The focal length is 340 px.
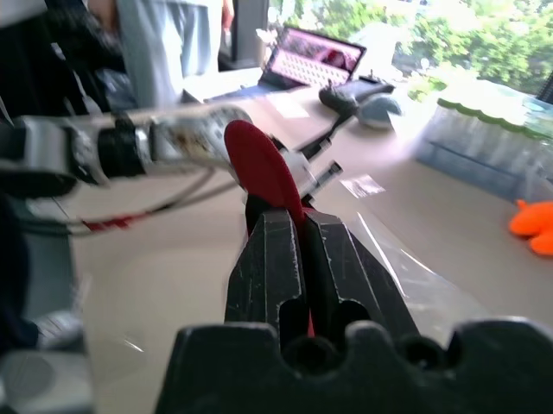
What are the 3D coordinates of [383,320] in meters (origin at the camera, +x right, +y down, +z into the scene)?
(0.022, 0.023, 0.068)

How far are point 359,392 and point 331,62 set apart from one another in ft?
3.290

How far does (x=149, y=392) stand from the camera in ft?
0.966

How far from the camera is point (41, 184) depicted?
1.056 feet

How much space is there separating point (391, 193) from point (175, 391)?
52.1 cm

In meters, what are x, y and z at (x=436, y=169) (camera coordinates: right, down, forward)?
(0.289, -0.065, 0.594)

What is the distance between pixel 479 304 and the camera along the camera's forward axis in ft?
1.184

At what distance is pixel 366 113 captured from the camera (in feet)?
2.253

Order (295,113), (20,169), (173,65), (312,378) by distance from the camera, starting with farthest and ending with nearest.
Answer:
(173,65), (295,113), (20,169), (312,378)

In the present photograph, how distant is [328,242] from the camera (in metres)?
0.078

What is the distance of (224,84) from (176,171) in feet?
2.694

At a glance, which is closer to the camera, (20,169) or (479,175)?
(20,169)

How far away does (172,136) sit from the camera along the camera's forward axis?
0.339m

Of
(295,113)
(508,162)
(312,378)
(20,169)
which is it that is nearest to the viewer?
(312,378)

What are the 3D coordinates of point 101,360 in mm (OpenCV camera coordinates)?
(-160, 145, 317)

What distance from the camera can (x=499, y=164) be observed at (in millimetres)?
521

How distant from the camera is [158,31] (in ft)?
3.116

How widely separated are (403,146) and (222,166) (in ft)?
1.456

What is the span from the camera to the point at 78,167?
1.088ft

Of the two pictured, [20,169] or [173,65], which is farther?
[173,65]

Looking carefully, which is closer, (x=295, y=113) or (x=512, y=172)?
(x=512, y=172)

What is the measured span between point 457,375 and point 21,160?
1.185 ft

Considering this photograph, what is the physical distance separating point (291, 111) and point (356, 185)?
284 mm
